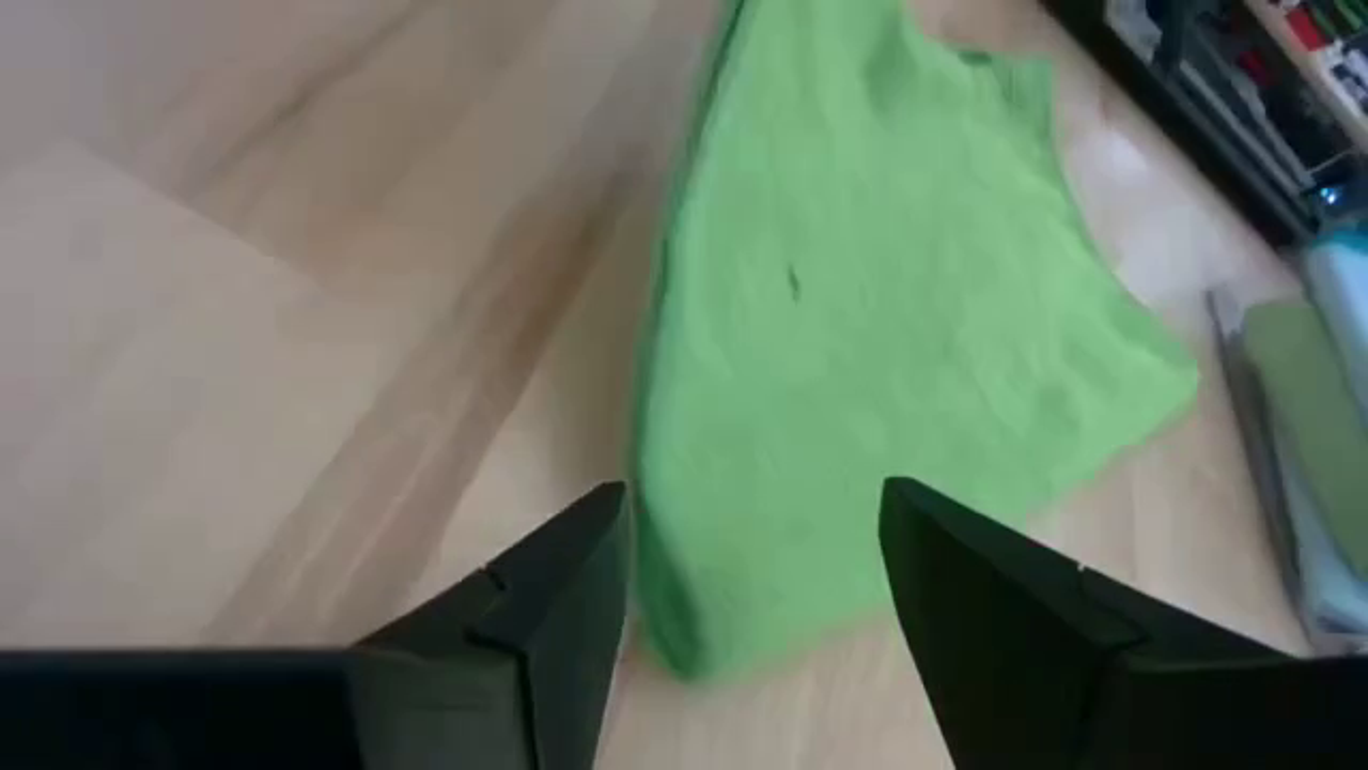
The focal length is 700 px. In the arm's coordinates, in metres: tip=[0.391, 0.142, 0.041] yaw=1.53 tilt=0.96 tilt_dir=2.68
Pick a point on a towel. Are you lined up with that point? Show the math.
Towel: at (877, 321)
Where the gripper would land if lowered straight down: (620, 572)
Error right in the image ≈ 0.082 m
Error up in the image ≈ 0.088 m
Image right, in the arm's axes = (cos(yaw), sin(yaw)) = (cos(1.53), sin(1.53)) = (0.041, 0.999)
Image up, in the arm's axes = (-sin(yaw), cos(yaw)) = (-0.999, 0.041)
Move = error right * image right + error up * image up = 0.082 * (0.041, 0.999) + 0.088 * (-0.999, 0.041) = (-0.085, 0.086) m
Target = tip + move = (0.391, 0.142) + (-0.085, 0.086) = (0.306, 0.228) m
Distance to move = sqrt((-0.085)^2 + 0.086^2) = 0.121 m
Lined up (within 0.02 m)? 0.121 >= 0.02, so no
